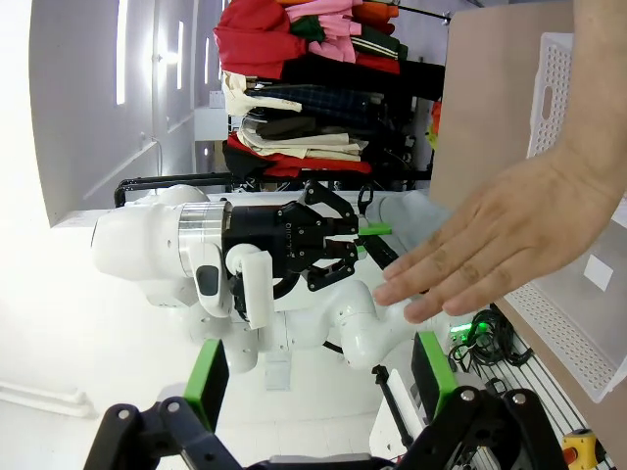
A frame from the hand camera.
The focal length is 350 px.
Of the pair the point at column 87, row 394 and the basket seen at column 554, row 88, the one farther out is the point at column 87, row 394.
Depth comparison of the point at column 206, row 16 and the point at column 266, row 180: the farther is the point at column 206, row 16.
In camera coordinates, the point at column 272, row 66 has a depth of 157cm.
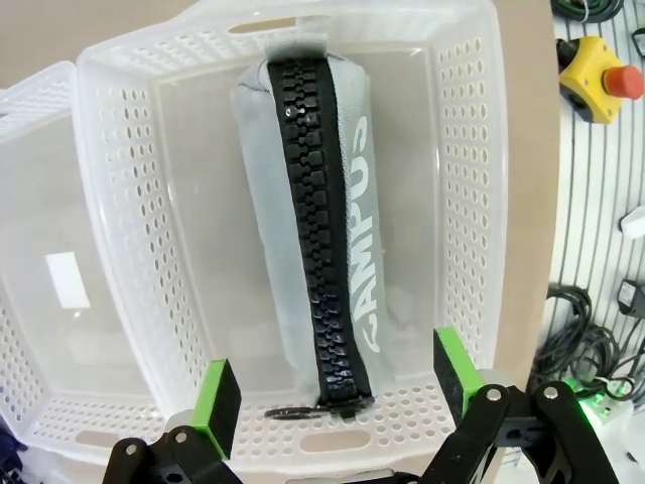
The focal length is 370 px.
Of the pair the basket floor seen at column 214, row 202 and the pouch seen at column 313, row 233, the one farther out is the basket floor.
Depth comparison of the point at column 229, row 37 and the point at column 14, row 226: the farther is the point at column 14, row 226.
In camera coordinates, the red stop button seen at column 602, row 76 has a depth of 28cm.
